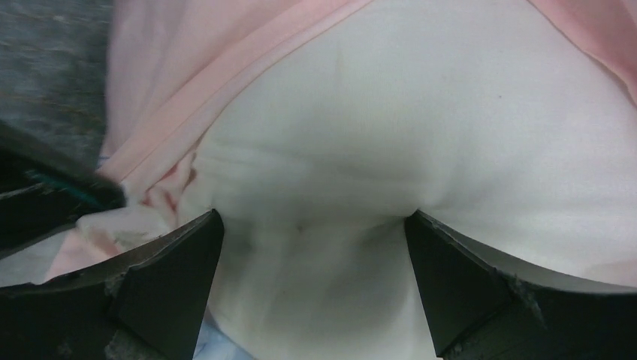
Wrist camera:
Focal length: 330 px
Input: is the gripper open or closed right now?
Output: it's open, with a wide gap between its two fingers.
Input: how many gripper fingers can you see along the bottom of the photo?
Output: two fingers
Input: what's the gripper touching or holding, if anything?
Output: it doesn't seem to be gripping anything, but its fingertips are at or just over the white and pink fabric.
Input: how far is it the surface at [504, 278] to the spot at [173, 90]
(in meters)
Output: 0.146 m
